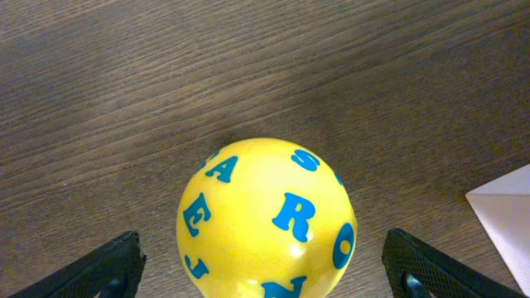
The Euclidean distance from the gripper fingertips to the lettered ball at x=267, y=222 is 16 millimetres.
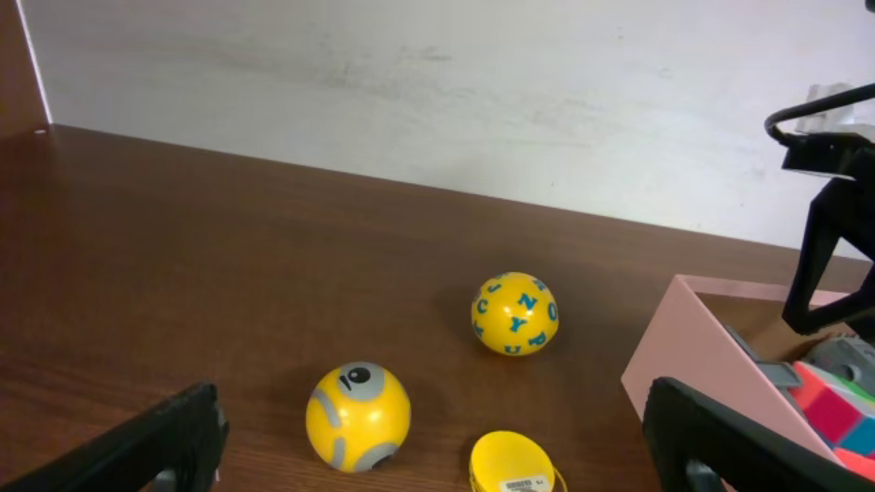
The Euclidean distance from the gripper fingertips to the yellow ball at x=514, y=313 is 230 millimetres.
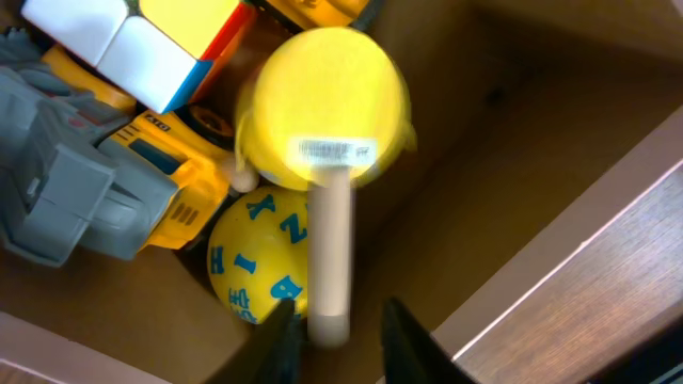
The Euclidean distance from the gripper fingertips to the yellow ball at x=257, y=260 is 52 millimetres.
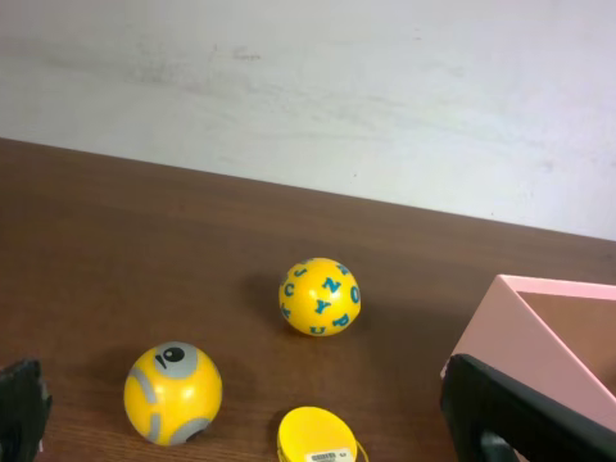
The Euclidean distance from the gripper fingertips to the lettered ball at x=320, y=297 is 231 millimetres.
